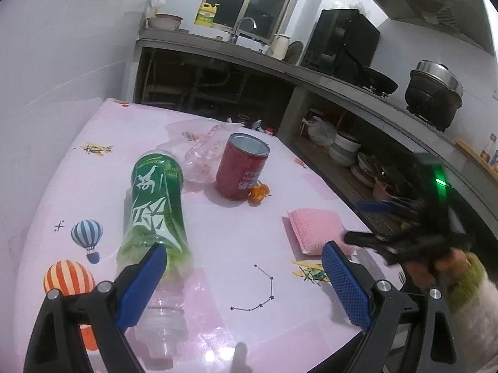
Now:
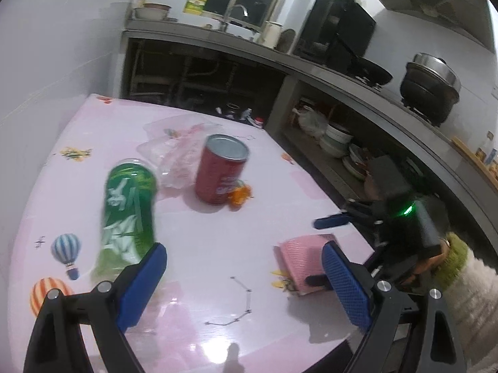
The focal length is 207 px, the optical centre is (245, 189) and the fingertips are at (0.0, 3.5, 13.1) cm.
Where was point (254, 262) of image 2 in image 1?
[275, 252]
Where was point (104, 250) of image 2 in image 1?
[134, 227]
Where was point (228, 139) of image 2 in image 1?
[249, 138]
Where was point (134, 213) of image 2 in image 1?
[164, 196]
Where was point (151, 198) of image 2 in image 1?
[178, 186]
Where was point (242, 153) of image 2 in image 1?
[263, 150]
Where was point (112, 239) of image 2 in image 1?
[142, 218]
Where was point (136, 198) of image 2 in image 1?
[165, 184]
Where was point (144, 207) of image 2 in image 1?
[172, 193]
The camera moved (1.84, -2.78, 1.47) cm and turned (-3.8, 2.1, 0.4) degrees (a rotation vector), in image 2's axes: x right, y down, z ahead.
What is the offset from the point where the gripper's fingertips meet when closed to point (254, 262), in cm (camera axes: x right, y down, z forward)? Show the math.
In image 1: (275, 252)
Lens distortion: small
Without the rotation = (275, 252) rotated by (3.8, -2.1, -0.4) degrees = (267, 237)
Disparity in y = 237 - 262 = -25 px
Pixels from centre = 237 - 189 = 48 px
Depth = (focal length * move down - pixels from centre * move ahead) / disparity = (207 * (-2.78) - 48 * 1.47) / (-25) = (-575.46 - 70.56) / (-25) = -646.02 / (-25) = 25.8 cm
Right of the camera ≈ 1.2 cm
Down from the camera ≈ 9.5 cm
From the fingertips = (right, down, depth) - fingertips = (1.2, 9.5, 25.8) - (0.0, 3.5, 13.1) = (1.2, 6.0, 12.7) cm
Between the fingers? no
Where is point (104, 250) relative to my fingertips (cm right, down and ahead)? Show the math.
In image 1: (134, 227)
Lens distortion: too large to triangulate
Depth by eye ≈ 13.5 cm
Right of the camera ≈ -11.5 cm
Down from the camera ≈ 5.0 cm
From the fingertips = (right, down, depth) - fingertips = (-11.5, 5.0, 13.5) - (0.0, 3.5, 13.1) = (-11.5, 1.5, 0.4) cm
Between the fingers? no
